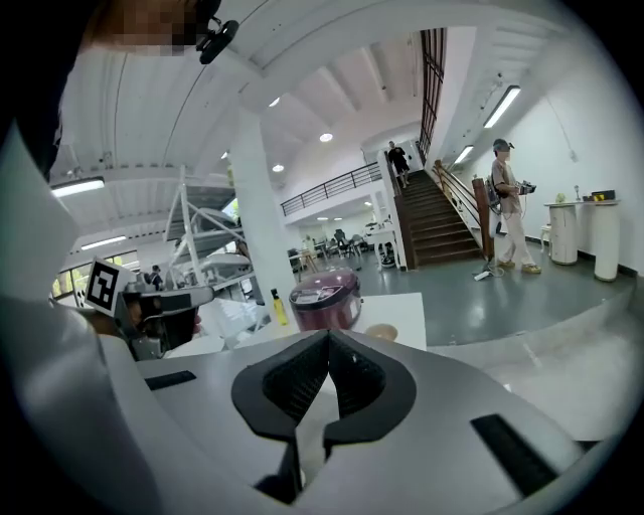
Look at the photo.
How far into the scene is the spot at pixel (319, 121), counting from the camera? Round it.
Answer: ~535 centimeters
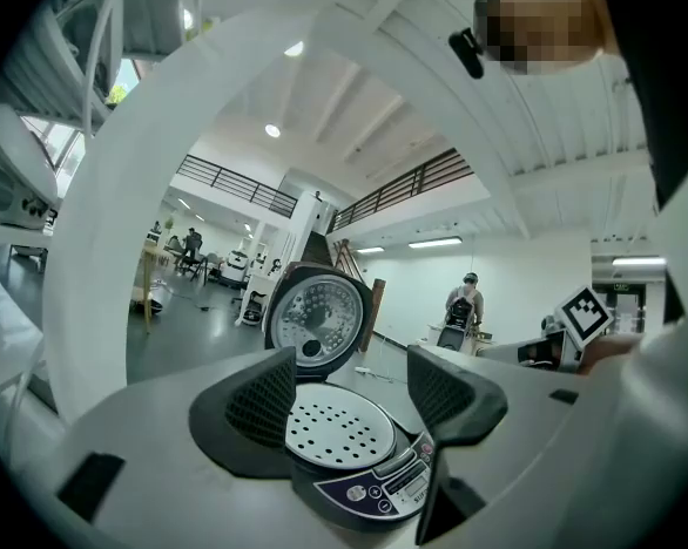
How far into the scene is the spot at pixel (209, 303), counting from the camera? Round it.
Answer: ~265 centimeters
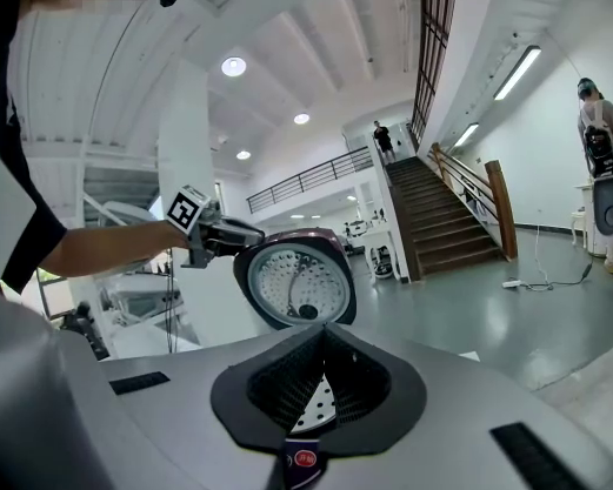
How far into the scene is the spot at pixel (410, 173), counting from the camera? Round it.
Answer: ~433 centimeters
